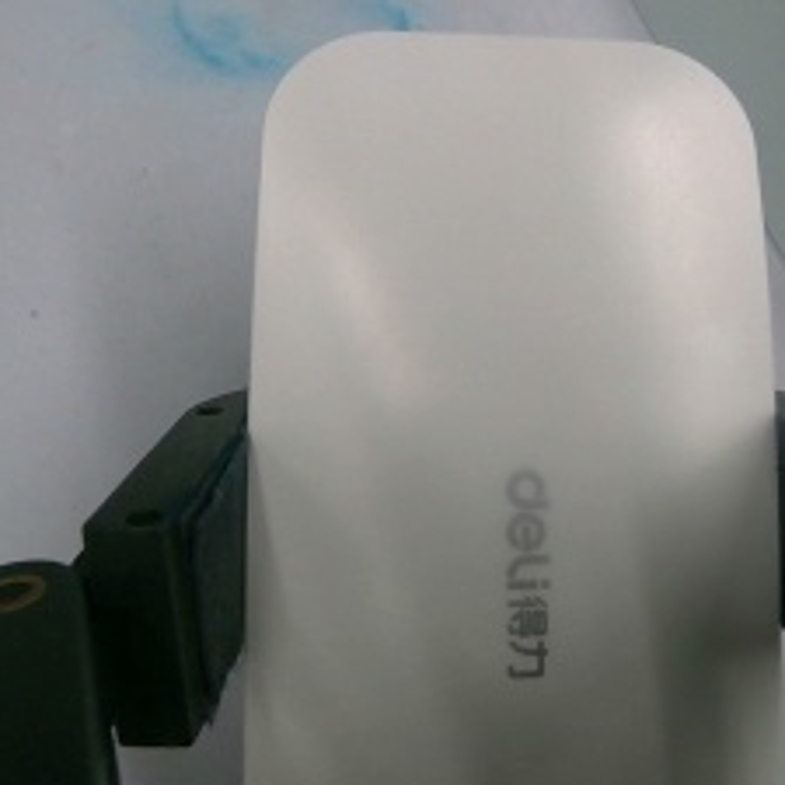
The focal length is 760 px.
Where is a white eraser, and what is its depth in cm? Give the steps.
Position in the image: (514, 650)
Edges: (252, 436), (772, 436)
Size in pixels = 772 − 252 = 520 px
Actual size ≈ 6.0 cm
Depth = focal length × actual size / size in pixels = 760 × 6.0 / 520 = 8.8 cm
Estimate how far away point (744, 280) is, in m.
0.09
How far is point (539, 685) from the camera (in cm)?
8.5
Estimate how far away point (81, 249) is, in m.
0.13
